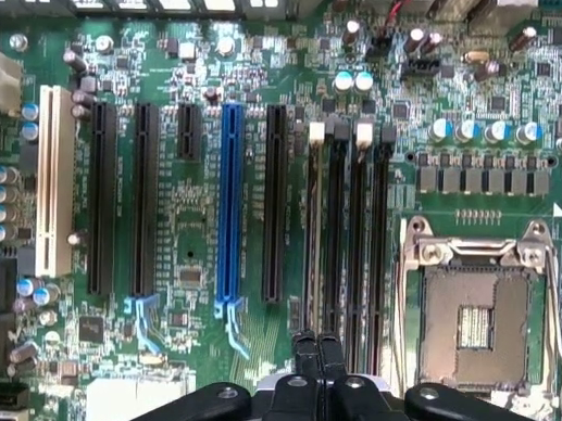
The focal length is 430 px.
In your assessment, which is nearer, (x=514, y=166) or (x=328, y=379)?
(x=328, y=379)

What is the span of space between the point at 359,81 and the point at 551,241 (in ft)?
0.39

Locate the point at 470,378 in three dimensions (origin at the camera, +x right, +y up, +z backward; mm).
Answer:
(89, -79, -197)

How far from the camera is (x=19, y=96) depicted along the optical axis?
20.7 cm

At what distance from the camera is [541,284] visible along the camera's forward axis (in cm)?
20.0

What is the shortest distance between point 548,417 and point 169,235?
0.20m

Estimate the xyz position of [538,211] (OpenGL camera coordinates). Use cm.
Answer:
(12.2, 0.0, -20.1)

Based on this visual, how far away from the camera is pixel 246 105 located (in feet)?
0.68

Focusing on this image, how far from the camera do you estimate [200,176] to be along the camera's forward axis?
206mm

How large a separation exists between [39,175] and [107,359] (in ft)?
0.30

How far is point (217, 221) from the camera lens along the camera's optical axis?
0.672 ft

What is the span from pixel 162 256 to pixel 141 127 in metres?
0.06

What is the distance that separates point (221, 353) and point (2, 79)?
0.521ft

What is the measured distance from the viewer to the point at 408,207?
203 millimetres

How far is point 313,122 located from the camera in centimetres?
20.5

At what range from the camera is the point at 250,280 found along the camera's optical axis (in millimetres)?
203

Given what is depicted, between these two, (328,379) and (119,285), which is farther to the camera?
(119,285)

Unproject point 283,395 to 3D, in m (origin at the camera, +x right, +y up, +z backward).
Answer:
(0.001, -0.045, -0.101)

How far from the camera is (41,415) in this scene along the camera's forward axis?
0.668 ft

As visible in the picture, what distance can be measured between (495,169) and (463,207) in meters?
0.02

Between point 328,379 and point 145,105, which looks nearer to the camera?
point 328,379
